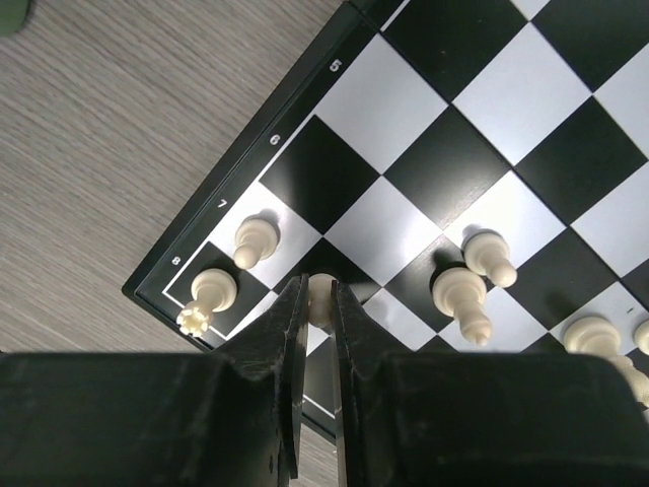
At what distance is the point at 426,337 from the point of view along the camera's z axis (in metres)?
0.163

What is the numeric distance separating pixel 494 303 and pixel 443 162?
61 mm

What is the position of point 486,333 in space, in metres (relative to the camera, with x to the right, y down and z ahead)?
(0.050, 0.028, 0.123)

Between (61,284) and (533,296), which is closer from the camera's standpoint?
(533,296)

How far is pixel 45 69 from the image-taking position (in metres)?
0.149

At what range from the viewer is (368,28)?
0.124m

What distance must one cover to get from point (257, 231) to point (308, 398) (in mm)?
84

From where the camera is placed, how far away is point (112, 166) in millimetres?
161

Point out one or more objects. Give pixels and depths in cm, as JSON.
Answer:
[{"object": "white rook", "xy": [208, 294], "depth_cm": 14.7}, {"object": "pawn", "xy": [255, 238], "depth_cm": 14.0}]

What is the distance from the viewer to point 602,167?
0.134m

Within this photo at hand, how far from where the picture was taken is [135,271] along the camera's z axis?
0.531ft

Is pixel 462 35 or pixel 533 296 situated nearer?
pixel 462 35

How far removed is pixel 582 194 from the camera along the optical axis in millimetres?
138

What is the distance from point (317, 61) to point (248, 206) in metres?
0.056

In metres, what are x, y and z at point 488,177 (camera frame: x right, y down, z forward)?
(0.056, -0.023, 0.138)

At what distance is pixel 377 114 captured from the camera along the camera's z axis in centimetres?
13.3

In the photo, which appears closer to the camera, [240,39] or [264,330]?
[264,330]

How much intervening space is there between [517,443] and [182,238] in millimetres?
144
